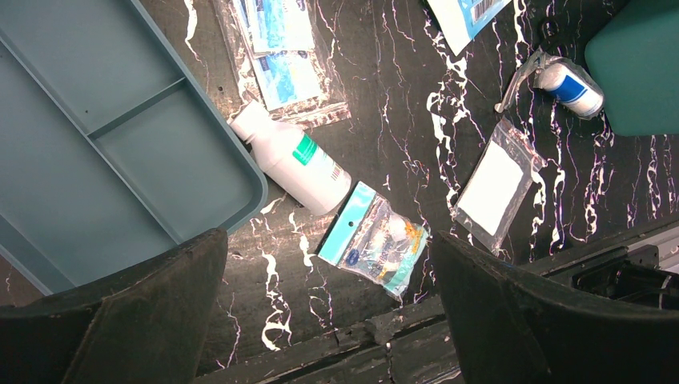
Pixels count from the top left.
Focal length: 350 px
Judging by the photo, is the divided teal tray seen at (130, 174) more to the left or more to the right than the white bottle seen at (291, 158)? left
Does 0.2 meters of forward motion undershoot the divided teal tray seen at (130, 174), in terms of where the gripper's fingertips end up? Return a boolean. false
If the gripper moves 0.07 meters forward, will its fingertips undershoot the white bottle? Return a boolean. true
